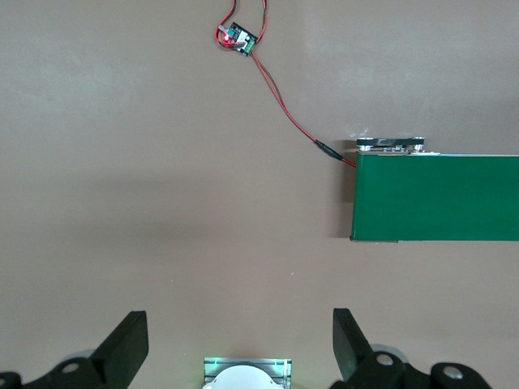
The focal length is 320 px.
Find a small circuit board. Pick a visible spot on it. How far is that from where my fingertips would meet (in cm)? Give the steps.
Where the fingertips would meet: pixel (242, 316), depth ≈ 16.4 cm
Small circuit board: pixel (238, 36), depth ≈ 52.3 cm
Ahead = object depth - fingertip depth = 52.3 - 16.4 = 35.9 cm
Right of the fingertips ≈ -2.9 cm
Down from the fingertips ≈ -33.4 cm
Straight-line distance = √(ahead² + right² + down²) = √(35.9² + (-2.9)² + (-33.4)²) = 49.1 cm
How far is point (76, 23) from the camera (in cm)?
53.1
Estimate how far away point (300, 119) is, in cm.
56.6
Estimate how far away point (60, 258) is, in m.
0.64
